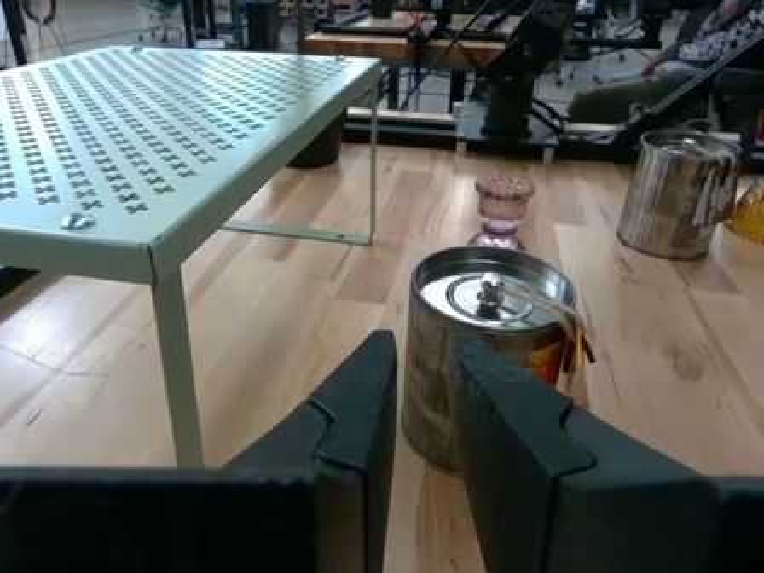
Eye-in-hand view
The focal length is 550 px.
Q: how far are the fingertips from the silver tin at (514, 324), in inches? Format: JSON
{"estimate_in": 5.2}
